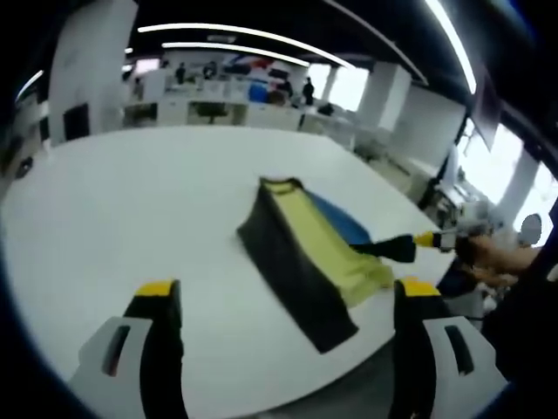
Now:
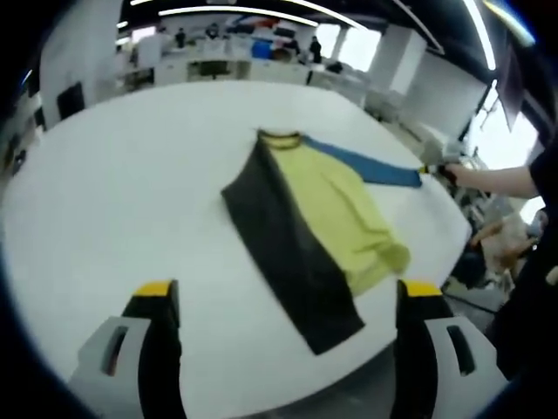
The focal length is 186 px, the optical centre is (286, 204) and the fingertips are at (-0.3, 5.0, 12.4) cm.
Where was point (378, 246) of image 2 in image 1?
[366, 269]
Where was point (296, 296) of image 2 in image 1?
[301, 306]
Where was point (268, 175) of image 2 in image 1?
[272, 215]
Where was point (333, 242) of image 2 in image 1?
[327, 265]
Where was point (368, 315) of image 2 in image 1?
[361, 322]
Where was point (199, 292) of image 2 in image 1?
[210, 305]
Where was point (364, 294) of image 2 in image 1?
[356, 306]
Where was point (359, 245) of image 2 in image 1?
[349, 268]
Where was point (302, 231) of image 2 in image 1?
[301, 257]
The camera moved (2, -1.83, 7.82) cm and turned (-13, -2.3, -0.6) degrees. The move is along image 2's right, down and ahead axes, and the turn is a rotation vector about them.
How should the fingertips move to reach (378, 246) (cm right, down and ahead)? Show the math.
In image 1: (366, 269)
Lens distortion: too large to triangulate
Depth by eye ≈ 29.4 cm
Right of the camera ≈ 16.4 cm
Down from the camera ≈ 7.5 cm
From the fingertips = (right, down, depth) − fingertips = (16.4, 7.5, 29.4) − (-0.3, 5.0, 12.4) = (16.7, 2.5, 17.0) cm
Between the fingers? no
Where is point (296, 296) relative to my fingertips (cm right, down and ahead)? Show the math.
In image 1: (301, 306)
Lens distortion: too large to triangulate
Depth by eye ≈ 22.5 cm
Right of the camera ≈ 1.4 cm
Down from the camera ≈ 12.2 cm
From the fingertips = (right, down, depth) − fingertips = (1.4, 12.2, 22.5) − (-0.3, 5.0, 12.4) = (1.7, 7.2, 10.1) cm
Between the fingers? no
